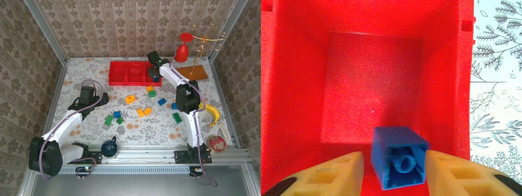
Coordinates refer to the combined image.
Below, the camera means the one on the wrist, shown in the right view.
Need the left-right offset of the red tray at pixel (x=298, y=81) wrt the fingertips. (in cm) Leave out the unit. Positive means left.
6.5
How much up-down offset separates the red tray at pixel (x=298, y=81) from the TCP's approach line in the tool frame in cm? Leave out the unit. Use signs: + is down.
-3.6
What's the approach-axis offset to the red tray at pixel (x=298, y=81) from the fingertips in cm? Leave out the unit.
3.3
